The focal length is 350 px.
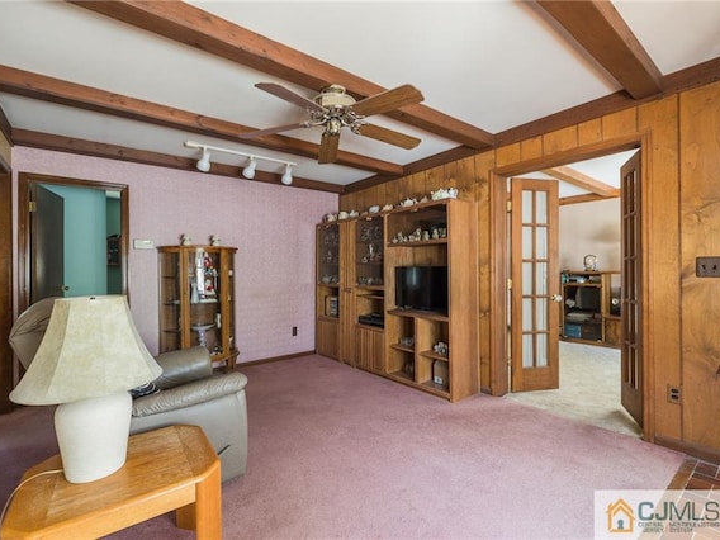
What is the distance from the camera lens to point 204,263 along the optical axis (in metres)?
3.87

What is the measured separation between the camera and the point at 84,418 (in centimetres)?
121

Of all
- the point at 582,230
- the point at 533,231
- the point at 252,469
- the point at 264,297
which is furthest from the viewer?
the point at 582,230

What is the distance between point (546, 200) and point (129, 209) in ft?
14.2

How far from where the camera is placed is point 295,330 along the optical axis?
15.8 feet

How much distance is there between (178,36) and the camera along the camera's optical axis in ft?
5.53

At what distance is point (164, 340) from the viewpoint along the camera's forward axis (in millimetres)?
3791

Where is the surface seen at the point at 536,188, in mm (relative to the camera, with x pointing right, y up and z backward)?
(1795, 831, -3667)

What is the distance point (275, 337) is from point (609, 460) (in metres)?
3.57

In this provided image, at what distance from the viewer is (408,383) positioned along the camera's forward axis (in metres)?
3.62

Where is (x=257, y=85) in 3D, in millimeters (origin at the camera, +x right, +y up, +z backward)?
(-511, 919, -1753)

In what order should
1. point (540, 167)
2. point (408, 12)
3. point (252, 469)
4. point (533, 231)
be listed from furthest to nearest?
1. point (533, 231)
2. point (540, 167)
3. point (252, 469)
4. point (408, 12)

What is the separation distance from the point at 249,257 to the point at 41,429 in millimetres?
2471

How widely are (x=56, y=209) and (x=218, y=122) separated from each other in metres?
2.40

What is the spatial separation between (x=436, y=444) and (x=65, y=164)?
4.07m

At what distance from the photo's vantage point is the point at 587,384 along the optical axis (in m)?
3.78

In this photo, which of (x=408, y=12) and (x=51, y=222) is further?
(x=51, y=222)

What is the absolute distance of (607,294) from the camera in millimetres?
5721

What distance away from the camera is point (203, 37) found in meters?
1.69

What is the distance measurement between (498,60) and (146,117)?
243 cm

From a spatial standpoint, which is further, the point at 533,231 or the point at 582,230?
the point at 582,230

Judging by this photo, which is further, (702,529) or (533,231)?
(533,231)

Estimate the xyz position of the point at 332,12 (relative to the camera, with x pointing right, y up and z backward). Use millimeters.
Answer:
(-131, 1218, -1672)
